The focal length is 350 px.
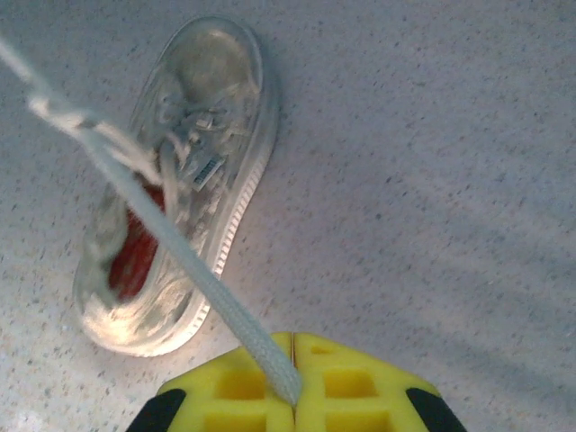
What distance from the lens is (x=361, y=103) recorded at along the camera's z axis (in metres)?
0.294

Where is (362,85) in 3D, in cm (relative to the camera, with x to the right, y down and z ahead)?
(6.2, -11.5, 30.0)

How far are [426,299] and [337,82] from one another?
0.190 meters

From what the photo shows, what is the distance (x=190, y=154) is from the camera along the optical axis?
21.5cm

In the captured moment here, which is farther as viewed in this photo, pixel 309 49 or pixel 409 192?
pixel 309 49

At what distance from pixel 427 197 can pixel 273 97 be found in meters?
0.138

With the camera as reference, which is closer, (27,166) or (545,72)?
(27,166)

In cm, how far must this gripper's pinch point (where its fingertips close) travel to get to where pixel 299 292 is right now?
15.3

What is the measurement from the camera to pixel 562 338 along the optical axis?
234 millimetres

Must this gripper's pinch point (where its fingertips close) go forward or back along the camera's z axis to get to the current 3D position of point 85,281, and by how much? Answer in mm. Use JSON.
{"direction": "forward", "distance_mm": 97}

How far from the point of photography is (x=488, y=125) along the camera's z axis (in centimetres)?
28.7

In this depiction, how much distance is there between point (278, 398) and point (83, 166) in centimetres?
27.8

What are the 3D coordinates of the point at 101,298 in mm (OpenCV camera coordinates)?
(-87, 36, 161)

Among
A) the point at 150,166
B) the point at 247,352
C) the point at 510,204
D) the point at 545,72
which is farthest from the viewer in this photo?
the point at 545,72

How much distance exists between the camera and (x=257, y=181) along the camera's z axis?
0.862ft

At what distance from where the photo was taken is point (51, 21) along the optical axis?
0.324 m

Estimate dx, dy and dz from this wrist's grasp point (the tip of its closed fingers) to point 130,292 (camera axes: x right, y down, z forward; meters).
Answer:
(-0.079, 0.001, 0.079)

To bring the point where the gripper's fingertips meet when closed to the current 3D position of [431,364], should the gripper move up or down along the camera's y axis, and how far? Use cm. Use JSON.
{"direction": "down", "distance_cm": 6.0}

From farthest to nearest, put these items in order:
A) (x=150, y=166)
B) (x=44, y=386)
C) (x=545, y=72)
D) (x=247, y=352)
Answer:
1. (x=545, y=72)
2. (x=44, y=386)
3. (x=150, y=166)
4. (x=247, y=352)

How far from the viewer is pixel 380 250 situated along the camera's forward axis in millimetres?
254

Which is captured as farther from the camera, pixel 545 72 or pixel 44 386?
pixel 545 72

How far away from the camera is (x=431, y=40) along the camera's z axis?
1.036ft

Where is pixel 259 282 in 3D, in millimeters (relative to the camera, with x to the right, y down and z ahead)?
(-21, 44, 247)

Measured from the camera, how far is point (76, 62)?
0.309 metres

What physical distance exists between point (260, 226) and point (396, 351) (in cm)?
12.7

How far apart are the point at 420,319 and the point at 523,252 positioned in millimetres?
93

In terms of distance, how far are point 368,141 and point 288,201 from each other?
8.2 cm
